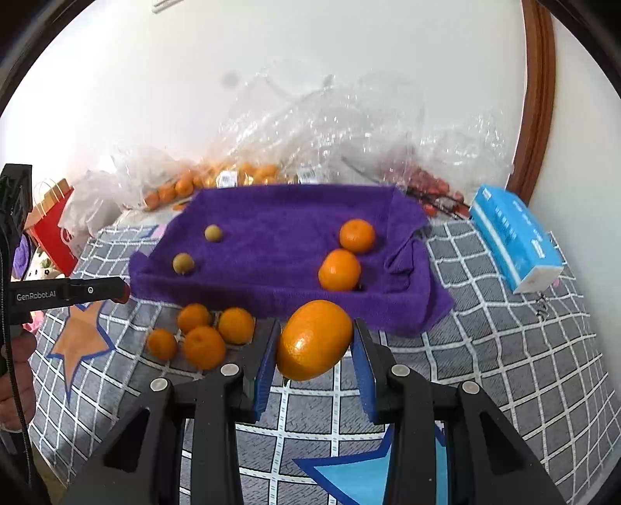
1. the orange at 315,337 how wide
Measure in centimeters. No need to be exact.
3 cm.
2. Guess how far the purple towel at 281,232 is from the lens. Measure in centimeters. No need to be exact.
32 cm.
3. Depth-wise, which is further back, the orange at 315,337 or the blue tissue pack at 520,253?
The blue tissue pack.
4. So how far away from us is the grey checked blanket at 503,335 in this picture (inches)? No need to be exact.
7 in.
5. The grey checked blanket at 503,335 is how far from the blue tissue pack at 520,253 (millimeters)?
102 mm.
